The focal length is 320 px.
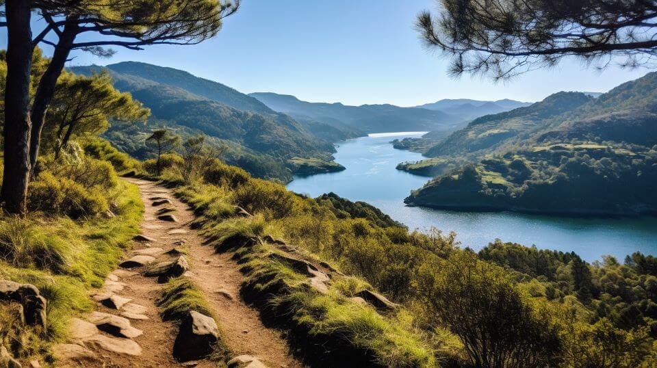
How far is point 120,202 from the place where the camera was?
27.8 feet

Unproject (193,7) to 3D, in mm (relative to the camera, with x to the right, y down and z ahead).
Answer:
(-3428, -4470, 8117)

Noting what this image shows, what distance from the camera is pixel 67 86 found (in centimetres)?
1220

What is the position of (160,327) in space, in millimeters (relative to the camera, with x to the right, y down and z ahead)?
(-1906, 1634, 3631)

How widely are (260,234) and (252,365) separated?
13.5 feet

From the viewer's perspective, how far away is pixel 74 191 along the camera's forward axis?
6.64 metres

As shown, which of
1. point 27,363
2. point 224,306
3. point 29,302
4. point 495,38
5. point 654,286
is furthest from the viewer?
point 654,286

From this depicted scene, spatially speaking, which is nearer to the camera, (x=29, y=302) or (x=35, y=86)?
(x=29, y=302)

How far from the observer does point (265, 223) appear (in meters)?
7.71

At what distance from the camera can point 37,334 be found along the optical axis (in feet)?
8.78

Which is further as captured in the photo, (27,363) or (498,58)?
(498,58)

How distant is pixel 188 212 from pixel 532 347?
9.47 meters

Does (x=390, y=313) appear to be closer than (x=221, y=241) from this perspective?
Yes

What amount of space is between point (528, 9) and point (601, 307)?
154ft

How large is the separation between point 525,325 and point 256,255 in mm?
4253

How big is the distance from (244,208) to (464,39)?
8.49m

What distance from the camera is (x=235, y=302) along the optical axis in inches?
182

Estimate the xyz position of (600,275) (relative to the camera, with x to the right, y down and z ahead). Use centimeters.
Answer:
(4112, 1381, 4838)

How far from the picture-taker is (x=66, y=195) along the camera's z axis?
651 cm

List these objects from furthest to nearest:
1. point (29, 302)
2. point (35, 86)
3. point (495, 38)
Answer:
point (35, 86) → point (495, 38) → point (29, 302)

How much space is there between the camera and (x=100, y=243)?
5.58 meters

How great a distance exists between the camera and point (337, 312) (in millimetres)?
3848

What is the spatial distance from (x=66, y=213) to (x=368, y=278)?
21.0ft
